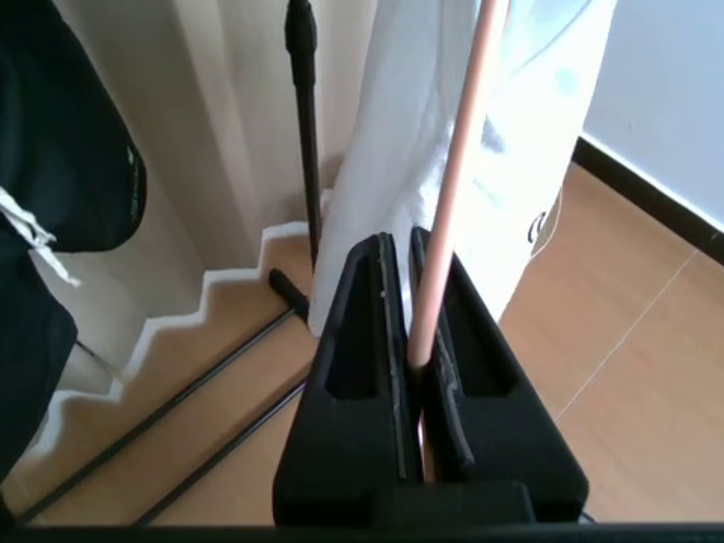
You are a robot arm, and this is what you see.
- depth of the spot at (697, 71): 1.1 m
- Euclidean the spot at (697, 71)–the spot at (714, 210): 0.4 m
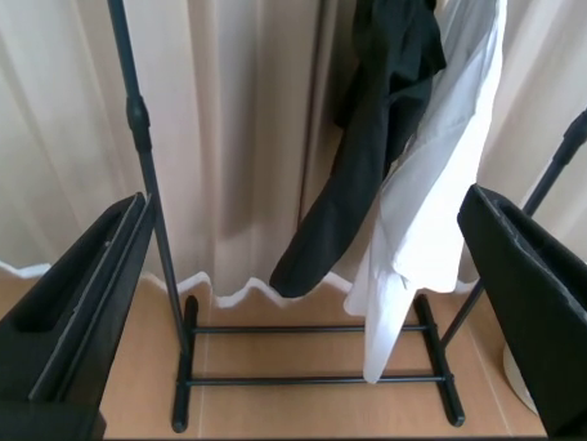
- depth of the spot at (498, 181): 1.1 m
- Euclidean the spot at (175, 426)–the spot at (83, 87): 0.8 m
